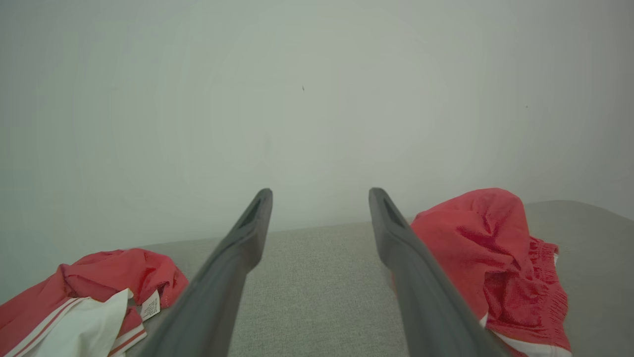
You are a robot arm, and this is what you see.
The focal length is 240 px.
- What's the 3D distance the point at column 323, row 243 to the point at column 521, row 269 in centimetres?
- About 25.2 cm.
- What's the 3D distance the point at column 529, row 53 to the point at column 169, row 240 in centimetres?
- About 97.5 cm.
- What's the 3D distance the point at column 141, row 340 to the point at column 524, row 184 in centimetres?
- About 90.3 cm.
